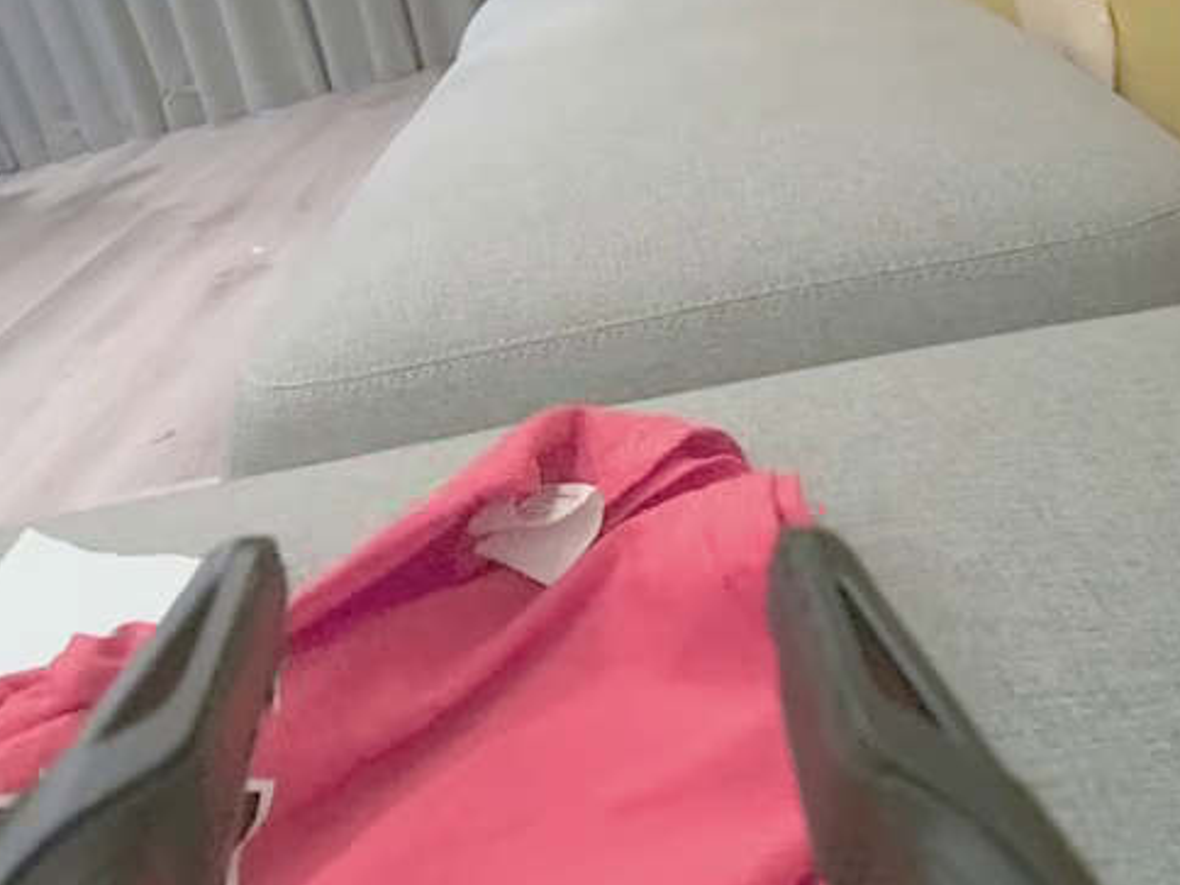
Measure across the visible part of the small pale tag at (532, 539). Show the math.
True span ~ 3.1 cm
Endpoints: (485, 556), (603, 516)
Span in the image = sqrt((603 - 485)**2 + (556 - 516)**2) = 125 px
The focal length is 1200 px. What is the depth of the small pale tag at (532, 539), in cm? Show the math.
Depth = focal length * true span / span in the image = 1200 * 3.1 / 125 = 29.8 cm
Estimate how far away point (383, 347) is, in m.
0.641
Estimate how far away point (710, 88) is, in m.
0.834
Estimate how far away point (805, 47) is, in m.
0.890
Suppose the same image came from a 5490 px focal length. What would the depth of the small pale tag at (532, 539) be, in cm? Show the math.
Depth = focal length * true span / span in the image = 5490 * 3.1 / 125 = 136.2 cm
